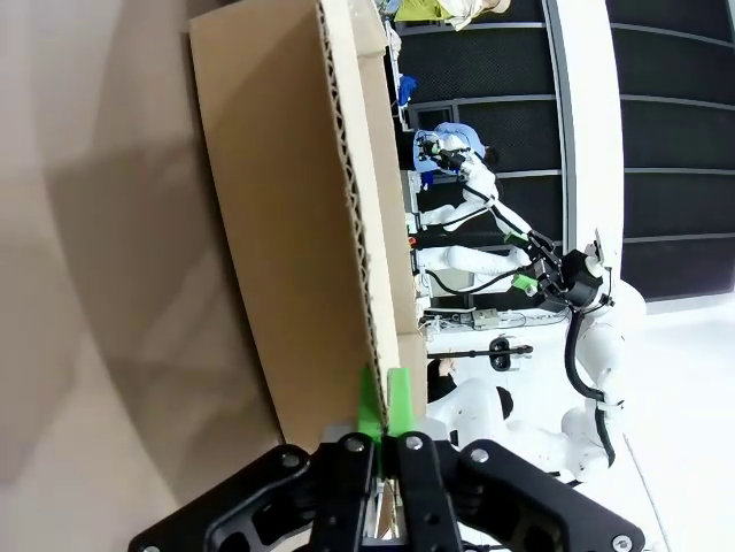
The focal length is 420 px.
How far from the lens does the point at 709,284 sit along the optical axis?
14.803 feet

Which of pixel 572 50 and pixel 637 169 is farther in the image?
pixel 637 169

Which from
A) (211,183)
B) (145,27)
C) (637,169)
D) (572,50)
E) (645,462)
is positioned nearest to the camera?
(145,27)

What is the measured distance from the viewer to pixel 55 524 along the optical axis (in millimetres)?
100

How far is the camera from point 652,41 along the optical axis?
3427 mm

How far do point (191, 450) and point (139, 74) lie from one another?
7.71 inches

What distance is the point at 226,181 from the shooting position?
0.220m

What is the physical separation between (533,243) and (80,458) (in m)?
0.703

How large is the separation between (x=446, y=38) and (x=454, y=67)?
339mm

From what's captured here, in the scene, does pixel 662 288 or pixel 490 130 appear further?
pixel 662 288

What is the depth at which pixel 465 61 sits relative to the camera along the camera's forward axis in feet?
13.101

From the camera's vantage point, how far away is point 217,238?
0.245m

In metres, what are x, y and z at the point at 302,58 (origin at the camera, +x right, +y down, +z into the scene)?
(-0.031, -0.108, 0.179)

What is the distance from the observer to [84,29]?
125mm

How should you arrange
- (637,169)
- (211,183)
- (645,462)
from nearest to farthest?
(211,183)
(645,462)
(637,169)

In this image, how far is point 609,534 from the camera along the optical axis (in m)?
0.067

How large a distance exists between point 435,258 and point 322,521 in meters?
2.010

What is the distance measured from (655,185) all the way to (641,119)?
0.838m

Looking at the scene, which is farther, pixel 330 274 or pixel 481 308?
pixel 481 308

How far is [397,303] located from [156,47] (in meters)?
0.396

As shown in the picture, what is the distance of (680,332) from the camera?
4.328 meters

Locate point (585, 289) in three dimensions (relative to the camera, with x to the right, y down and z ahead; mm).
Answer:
(372, 12, 644)

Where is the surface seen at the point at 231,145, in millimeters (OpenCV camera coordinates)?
(-74, -75, 211)
